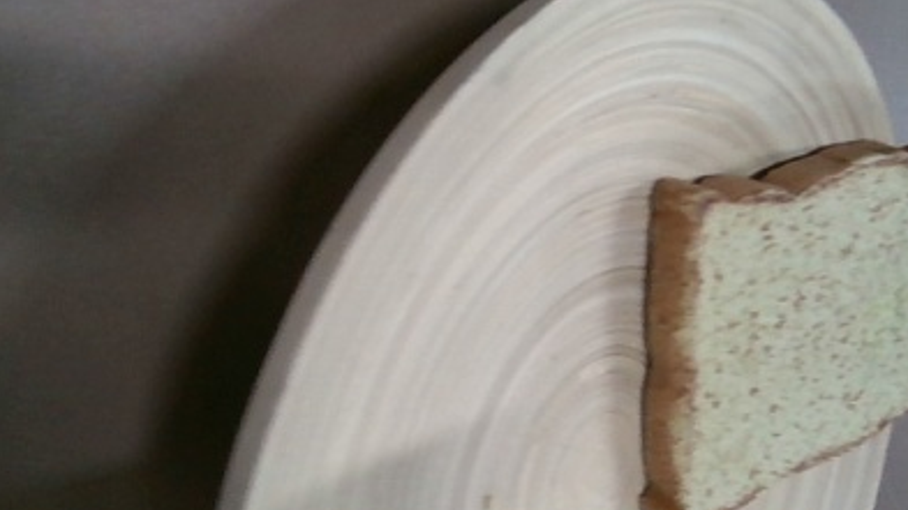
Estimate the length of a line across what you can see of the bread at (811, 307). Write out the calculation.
Real size ≈ 11.1 cm
Opposite edges: (809, 466), (813, 150)
Apparent size = sqrt((813 - 809)^2 + (466 - 150)^2) = 316 px
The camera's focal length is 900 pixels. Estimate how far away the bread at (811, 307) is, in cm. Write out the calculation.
Distance from the camera = focal length * real size / apparent size = 900 * 11.1 / 316 = 31.6 cm
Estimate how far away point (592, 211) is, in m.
0.241
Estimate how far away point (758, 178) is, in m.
0.282
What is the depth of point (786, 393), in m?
0.296
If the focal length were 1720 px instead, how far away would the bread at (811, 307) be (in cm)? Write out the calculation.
Distance from the camera = focal length * real size / apparent size = 1720 * 11.1 / 316 = 60.4 cm
